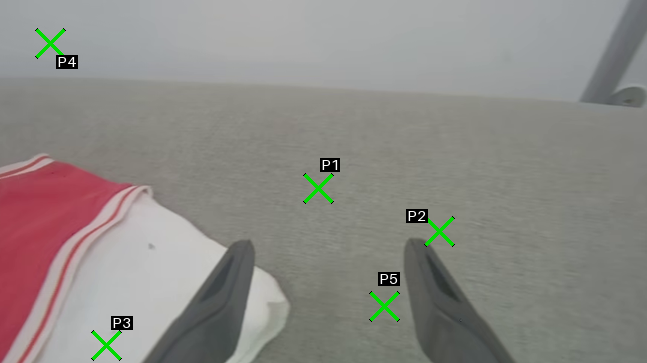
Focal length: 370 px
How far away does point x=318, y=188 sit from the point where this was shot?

24.5 cm

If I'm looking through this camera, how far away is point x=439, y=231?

21.7 cm

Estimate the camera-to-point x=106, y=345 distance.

17.1 cm

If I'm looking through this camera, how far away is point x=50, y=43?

50.9 cm

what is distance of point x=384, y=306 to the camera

18.7 cm

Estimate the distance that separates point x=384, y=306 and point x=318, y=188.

8.9 cm

